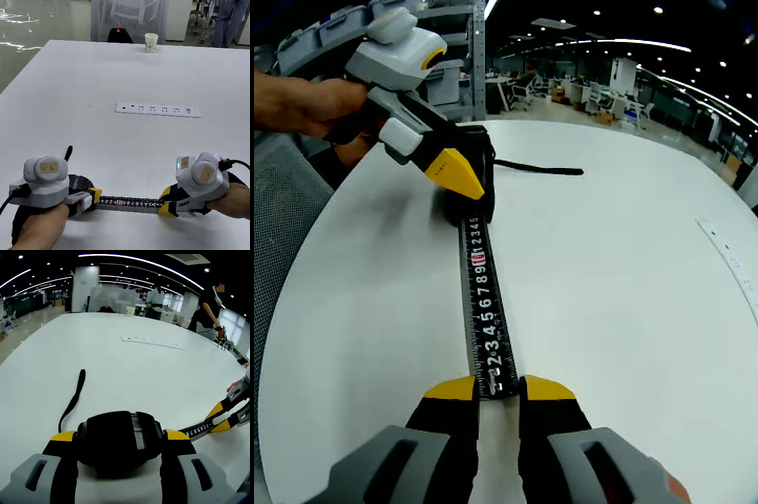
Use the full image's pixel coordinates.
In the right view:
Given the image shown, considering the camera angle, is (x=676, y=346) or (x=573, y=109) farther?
(x=573, y=109)

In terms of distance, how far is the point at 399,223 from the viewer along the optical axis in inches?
8.73

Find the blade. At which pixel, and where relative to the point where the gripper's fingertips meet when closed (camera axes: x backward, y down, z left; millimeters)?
[486, 306], offset (-18, -36, 14)

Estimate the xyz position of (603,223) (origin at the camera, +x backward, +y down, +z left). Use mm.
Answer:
(-233, -34, -111)

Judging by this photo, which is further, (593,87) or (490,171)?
(593,87)

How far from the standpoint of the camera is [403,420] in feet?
0.322

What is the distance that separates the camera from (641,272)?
188mm

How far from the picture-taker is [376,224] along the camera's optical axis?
221 millimetres

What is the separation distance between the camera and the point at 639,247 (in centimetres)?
21.1

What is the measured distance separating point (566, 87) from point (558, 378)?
5.575m

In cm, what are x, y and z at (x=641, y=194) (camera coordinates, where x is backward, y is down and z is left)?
(-29.1, -9.2, -20.8)

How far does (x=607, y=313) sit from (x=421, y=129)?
0.207 m

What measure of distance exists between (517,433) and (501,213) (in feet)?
0.656

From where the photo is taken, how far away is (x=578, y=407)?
6.8cm

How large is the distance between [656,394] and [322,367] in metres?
0.256

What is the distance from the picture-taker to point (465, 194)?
7.14 inches

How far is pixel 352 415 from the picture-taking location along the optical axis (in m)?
0.092

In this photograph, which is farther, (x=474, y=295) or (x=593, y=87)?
(x=593, y=87)
